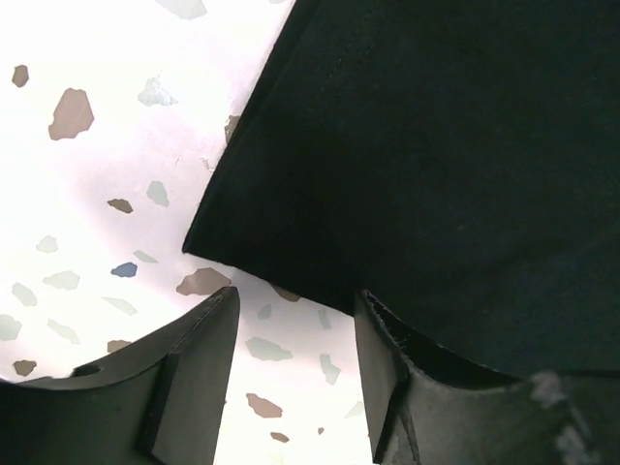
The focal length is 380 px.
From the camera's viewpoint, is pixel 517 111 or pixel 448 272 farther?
pixel 448 272

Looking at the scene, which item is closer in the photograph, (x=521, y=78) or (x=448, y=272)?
(x=521, y=78)

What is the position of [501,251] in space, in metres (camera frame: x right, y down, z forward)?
(0.069, 0.006, 0.140)

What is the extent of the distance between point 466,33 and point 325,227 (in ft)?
0.246

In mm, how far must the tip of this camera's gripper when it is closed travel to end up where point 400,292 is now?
41

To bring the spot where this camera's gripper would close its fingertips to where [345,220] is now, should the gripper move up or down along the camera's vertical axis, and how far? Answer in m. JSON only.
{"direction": "up", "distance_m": 0.030}

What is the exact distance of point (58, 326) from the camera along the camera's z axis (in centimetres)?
16.0

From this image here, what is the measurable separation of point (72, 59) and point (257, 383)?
0.468ft

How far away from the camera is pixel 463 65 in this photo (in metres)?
0.114

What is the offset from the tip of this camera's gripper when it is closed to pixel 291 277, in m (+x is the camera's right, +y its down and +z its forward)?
(-0.002, -0.008, -0.001)

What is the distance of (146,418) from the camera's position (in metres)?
0.064

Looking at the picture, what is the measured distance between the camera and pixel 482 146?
0.124 m

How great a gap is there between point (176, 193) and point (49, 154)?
4.5cm

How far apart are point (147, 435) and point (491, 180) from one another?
0.402 ft

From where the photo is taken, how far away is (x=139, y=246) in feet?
0.469

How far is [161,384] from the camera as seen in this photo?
0.233 feet

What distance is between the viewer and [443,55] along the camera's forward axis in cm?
11.3

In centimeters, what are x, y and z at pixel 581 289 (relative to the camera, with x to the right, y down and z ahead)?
(10.4, 2.1, 14.6)

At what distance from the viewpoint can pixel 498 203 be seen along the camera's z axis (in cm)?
13.2

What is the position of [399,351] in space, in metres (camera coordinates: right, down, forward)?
(0.019, 0.026, 0.086)

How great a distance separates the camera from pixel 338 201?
0.438 feet

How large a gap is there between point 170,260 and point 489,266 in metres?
0.122

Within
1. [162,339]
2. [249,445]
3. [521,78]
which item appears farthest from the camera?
[249,445]

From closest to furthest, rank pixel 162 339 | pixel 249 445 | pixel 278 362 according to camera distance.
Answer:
pixel 162 339, pixel 278 362, pixel 249 445

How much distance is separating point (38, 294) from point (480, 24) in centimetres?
18.9

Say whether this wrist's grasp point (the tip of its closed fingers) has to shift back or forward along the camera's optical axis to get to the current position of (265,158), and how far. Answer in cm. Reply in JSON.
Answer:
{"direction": "back", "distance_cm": 2.0}
